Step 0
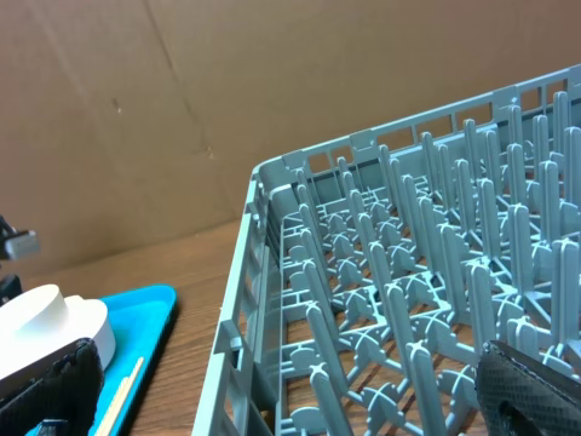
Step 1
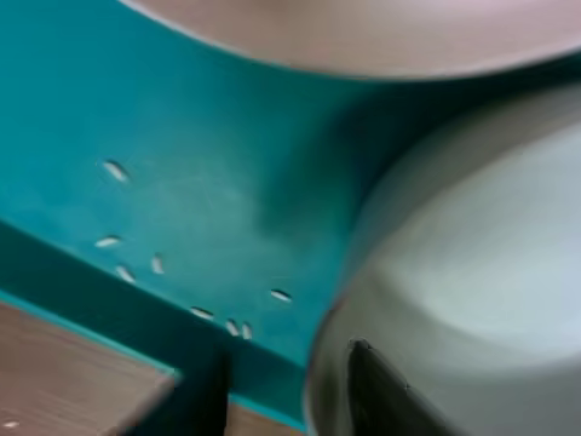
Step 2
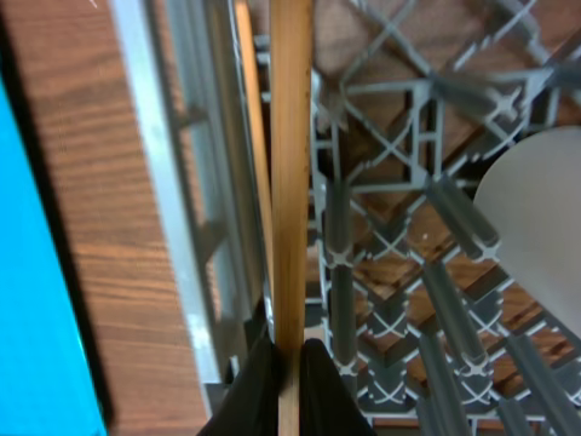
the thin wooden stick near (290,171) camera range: 7.9 cm.
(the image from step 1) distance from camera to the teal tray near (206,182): 11.1 cm.
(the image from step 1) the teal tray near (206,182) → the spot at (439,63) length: 6.6 cm.
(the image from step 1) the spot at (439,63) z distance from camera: 7.7 cm.
